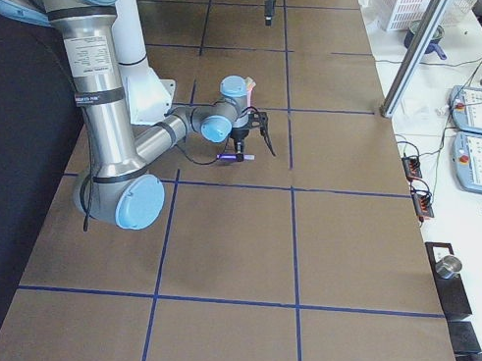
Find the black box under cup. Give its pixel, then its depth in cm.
(453, 293), 106.6 cm
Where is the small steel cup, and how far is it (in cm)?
(448, 266), 108.5 cm
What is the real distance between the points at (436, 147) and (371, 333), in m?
0.906
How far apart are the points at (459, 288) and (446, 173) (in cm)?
52.1
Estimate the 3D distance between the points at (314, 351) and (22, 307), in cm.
80.3
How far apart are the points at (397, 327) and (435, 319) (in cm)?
10.9
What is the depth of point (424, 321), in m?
0.981
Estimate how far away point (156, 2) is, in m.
1.948
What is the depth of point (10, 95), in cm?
106.7
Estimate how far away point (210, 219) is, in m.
1.168
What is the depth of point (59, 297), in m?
1.025
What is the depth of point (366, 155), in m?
1.328
